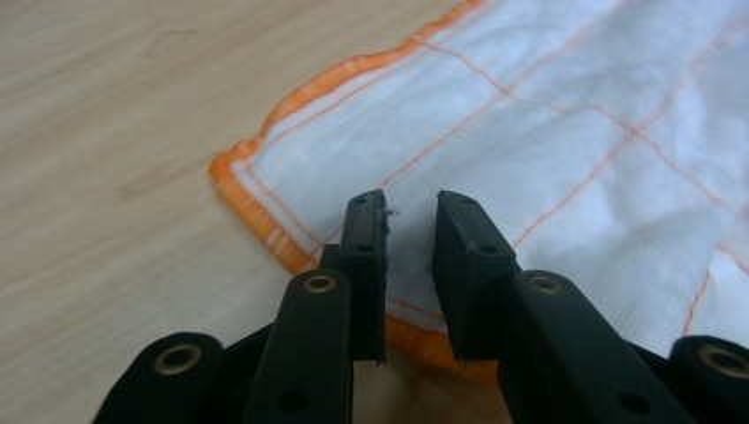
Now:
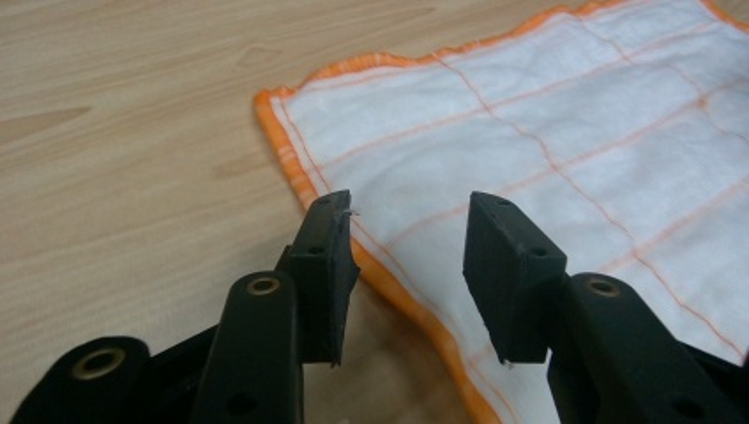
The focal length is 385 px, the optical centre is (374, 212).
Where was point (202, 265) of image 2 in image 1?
[111, 311]
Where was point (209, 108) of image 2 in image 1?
[113, 115]
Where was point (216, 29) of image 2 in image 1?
[118, 15]
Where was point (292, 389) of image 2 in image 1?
on the gripper
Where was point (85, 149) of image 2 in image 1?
out of view
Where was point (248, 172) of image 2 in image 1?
[160, 187]
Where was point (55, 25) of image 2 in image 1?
out of view
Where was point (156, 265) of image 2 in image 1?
[58, 318]
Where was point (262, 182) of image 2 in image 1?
[177, 198]
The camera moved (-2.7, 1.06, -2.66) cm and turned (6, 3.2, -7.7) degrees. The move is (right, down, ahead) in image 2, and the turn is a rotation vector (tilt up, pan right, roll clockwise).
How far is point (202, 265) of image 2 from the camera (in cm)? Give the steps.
In image 1: (111, 311)
Lens distortion: small
With the camera's turn undone = (111, 311) rotated by (-6, -3.2, 7.7) degrees = (55, 320)
Shift in x = 55 - 202 = -147 px
Pixels from centre = 55 - 374 = -319 px
Depth = (focal length · move right - pixels from centre · move ahead) / shift = (385 · (-2.7) - (-319) · (-2.66)) / (-147) = (-1039.5 - 848.54) / (-147) = -1888.04 / (-147) = 12.8 cm
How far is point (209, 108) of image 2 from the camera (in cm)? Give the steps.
In image 1: (113, 115)
Lens distortion: small
With the camera's turn undone = (113, 115) rotated by (-6, -3.2, 7.7) degrees = (101, 118)
Shift in x = 101 - 209 = -108 px
Pixels from centre = 101 - 374 = -273 px
Depth = (focal length · move right - pixels from centre · move ahead) / shift = (385 · (-2.7) - (-273) · (-2.66)) / (-108) = (-1039.5 - 726.18) / (-108) = -1765.68 / (-108) = 16.3 cm
